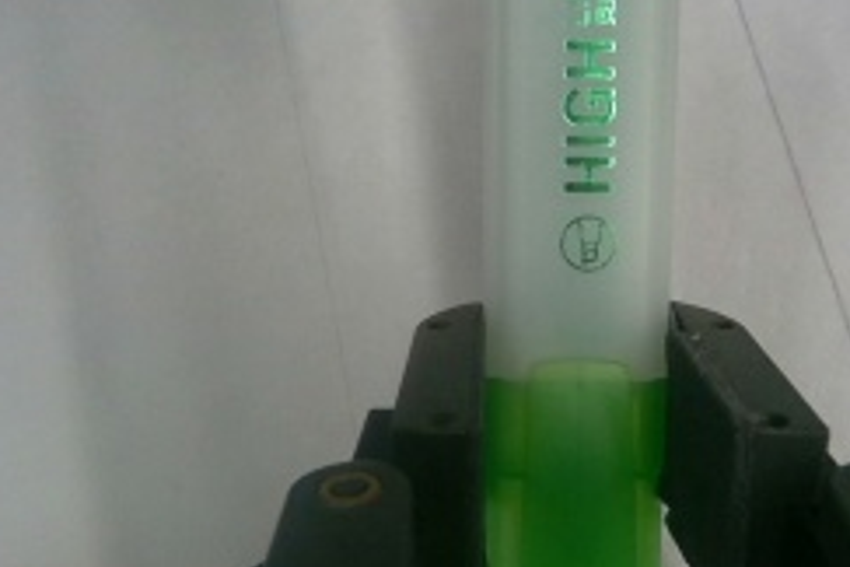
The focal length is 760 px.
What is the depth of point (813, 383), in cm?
13.7
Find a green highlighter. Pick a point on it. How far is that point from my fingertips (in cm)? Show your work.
Where the fingertips would meet: pixel (566, 369), depth ≈ 11.2 cm
Green highlighter: pixel (582, 61), depth ≈ 7.9 cm
Forward = object depth - fingertip depth = 7.9 - 11.2 = -3.3 cm
Right of the fingertips ≈ -0.1 cm
Down from the fingertips ≈ -3.4 cm
Distance = √(forward² + right² + down²) = √((-3.3)² + (-0.1)² + (-3.4)²) = 4.7 cm
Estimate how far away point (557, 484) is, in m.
0.08
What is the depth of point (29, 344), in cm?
14.5
